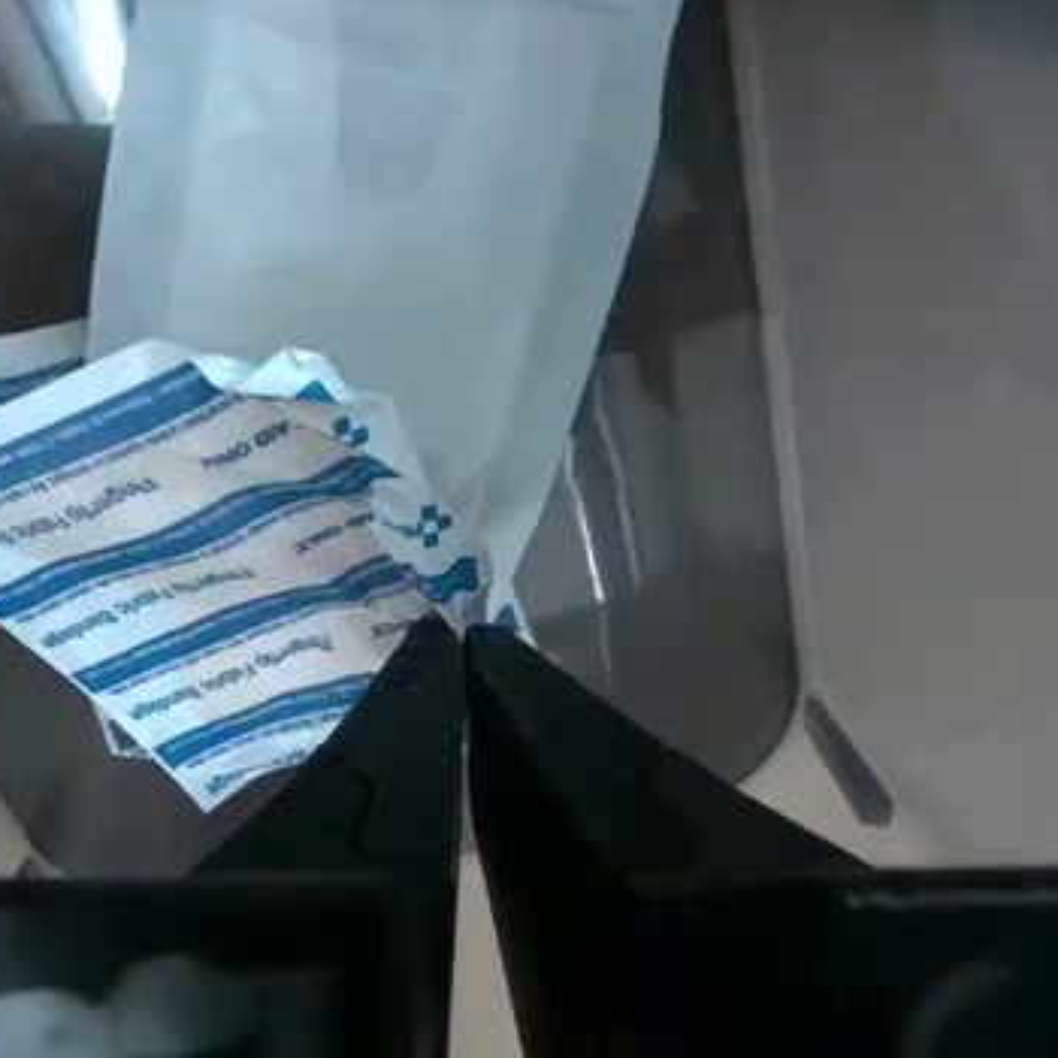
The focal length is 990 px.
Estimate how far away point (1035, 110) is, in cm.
10.8
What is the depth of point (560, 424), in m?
0.12
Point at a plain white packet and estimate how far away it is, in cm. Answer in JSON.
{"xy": [388, 122], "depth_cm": 10.6}
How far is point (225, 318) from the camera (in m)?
0.12
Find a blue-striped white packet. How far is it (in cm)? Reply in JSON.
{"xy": [182, 515], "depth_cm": 11.3}
